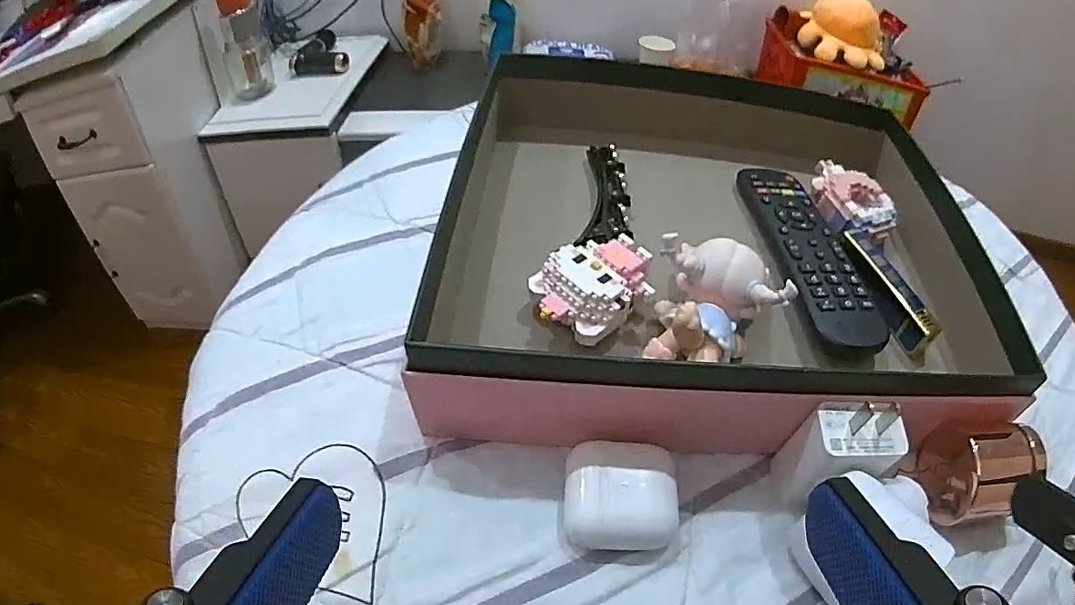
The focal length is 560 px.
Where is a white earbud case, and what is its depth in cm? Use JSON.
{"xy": [620, 508], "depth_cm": 19.3}
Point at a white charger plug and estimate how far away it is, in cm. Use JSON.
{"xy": [852, 447], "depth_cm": 18.2}
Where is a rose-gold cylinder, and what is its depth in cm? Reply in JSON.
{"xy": [977, 473], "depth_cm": 17.9}
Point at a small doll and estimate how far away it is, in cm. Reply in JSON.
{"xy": [713, 296], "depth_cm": 24.1}
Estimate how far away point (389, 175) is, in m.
0.330
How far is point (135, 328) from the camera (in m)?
1.099
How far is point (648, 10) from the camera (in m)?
1.061
